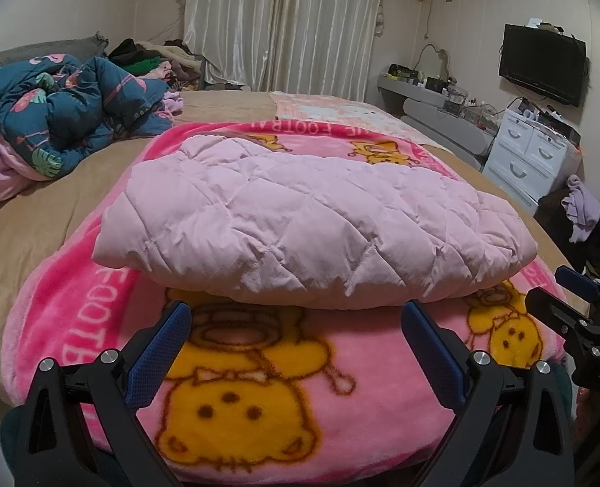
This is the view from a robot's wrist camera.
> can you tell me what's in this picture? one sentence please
a robot's grippers reach toward a puffy pink quilted bundle lying on a pink blanket with yellow cartoon animals, in a bedroom with curtains, a wall-mounted tv and a white drawer unit.
> which is deeper pixel 416,127 or the point at 312,221
pixel 416,127
> How far is pixel 225,110 from the point at 312,221 (cm)? No need to be exact.
105
> How far away does pixel 225,110 sit from the point where this was shot (cm)? No need to be exact.
103
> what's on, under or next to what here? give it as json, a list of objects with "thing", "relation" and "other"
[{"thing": "pink quilted bundle", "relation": "on", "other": "pink cartoon blanket"}, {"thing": "pink cartoon blanket", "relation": "on", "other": "bed"}, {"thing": "teal patterned bedding", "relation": "on", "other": "bed"}]
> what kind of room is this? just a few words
a cluttered bedroom
> Estimate depth: pixel 369,85. Measure in cm. No need to be exact.
256
